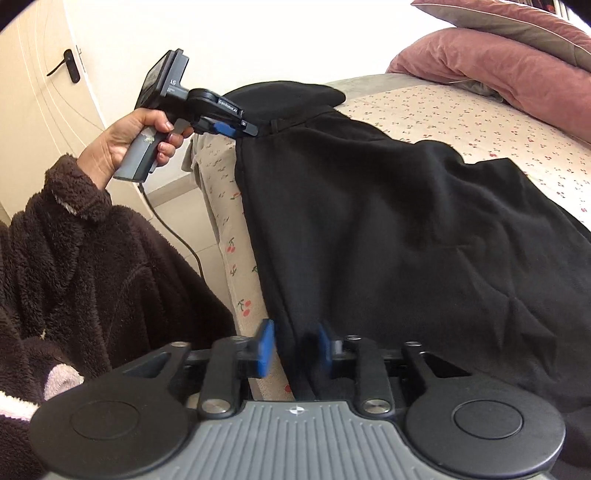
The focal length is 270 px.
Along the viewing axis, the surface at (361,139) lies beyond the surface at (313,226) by 10.3 centimeters.
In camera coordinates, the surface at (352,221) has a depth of 22.8 centimeters.
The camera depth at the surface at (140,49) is 77.3 centimeters.
